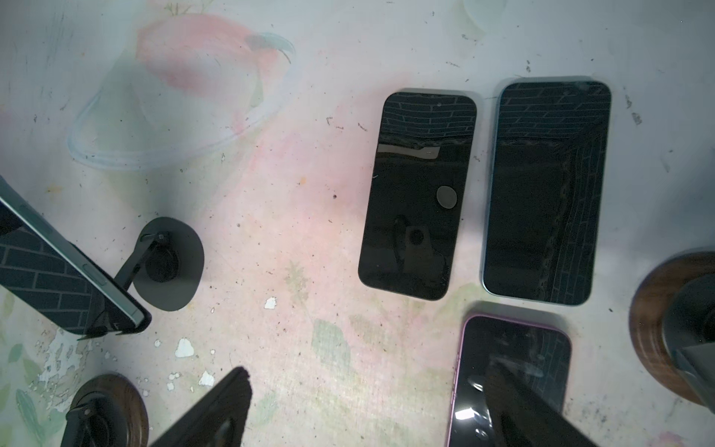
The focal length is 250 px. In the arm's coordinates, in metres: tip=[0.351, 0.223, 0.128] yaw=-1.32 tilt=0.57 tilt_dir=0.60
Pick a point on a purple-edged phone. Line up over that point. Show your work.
Purple-edged phone: pixel (527, 346)
Going straight down, the gripper lands at: (391, 308)
Error right in the picture ~ 0.097 m
Error up in the picture ~ -0.019 m
Picture right, in the arm's axes = (cos(yaw), sin(yaw)) = (cos(-1.32), sin(-1.32)) = (0.248, -0.969)
Picture up, in the arm's axes = (-sin(yaw), cos(yaw)) = (0.969, 0.248)
Move = error right * picture right + error up * picture up = 0.097 * (0.248, -0.969) + (-0.019) * (0.969, 0.248) = (0.006, -0.099) m
New position = tip + move = (0.351, 0.223) + (0.006, -0.099) = (0.357, 0.124) m
Length of the move = sqrt(0.006**2 + (-0.099)**2) = 0.099 m
Lined up before the move (within 0.02 m)? 0.099 >= 0.02, so no
